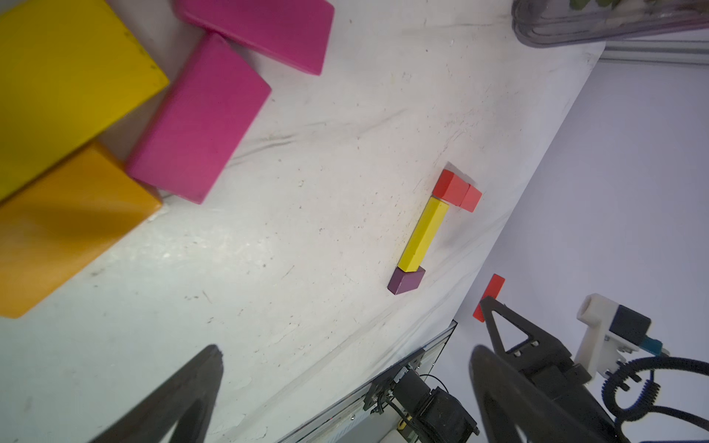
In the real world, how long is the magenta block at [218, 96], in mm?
59 millimetres

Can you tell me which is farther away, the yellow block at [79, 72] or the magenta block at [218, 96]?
The magenta block

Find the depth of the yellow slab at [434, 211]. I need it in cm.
28.5 centimetres

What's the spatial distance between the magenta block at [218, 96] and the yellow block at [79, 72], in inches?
1.5 inches

